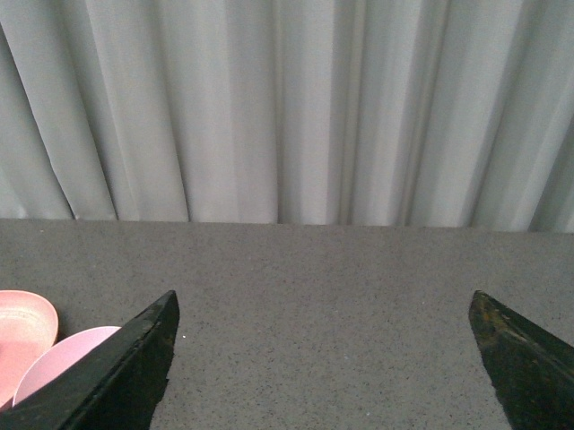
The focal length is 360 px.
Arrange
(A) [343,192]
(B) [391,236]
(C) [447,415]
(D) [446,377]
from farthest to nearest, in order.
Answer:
(A) [343,192] > (B) [391,236] > (D) [446,377] > (C) [447,415]

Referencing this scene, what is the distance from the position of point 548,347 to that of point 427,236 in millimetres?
618

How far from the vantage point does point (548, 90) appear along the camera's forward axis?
22.32 inches

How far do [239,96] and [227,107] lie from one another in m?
0.027

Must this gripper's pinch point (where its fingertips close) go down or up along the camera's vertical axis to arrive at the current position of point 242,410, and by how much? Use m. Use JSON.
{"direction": "down", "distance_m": 0.179}

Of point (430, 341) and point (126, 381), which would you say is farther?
point (430, 341)

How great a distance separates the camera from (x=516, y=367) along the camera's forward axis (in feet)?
0.265

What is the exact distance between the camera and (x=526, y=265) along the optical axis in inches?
22.96

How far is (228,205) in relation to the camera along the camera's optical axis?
684mm

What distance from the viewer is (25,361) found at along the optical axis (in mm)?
423

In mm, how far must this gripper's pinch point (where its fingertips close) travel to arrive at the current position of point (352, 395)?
339

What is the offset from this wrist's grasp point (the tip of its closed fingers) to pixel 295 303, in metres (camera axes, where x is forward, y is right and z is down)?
(0.406, 0.004, 0.097)

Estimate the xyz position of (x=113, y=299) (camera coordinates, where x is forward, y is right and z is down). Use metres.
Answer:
(0.516, -0.253, 0.117)

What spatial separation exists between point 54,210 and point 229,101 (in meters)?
0.424

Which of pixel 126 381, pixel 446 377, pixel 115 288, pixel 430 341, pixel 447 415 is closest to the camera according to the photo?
pixel 126 381

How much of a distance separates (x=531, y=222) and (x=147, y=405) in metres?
0.815

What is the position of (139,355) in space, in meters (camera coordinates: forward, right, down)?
(0.077, -0.032, 0.030)

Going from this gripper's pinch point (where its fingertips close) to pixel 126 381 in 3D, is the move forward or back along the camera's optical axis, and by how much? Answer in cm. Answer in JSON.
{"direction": "back", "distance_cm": 2.7}

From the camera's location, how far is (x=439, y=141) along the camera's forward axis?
644mm

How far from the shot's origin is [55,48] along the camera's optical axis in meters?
0.537

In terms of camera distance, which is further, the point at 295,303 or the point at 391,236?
the point at 391,236

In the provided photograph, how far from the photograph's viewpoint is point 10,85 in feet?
1.869

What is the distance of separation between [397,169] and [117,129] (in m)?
0.488

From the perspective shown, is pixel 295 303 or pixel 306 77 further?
pixel 306 77

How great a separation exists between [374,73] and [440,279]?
34.9 centimetres

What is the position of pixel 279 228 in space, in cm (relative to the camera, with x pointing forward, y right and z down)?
(67.5, -1.5, 1.8)

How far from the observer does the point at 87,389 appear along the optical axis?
64 millimetres
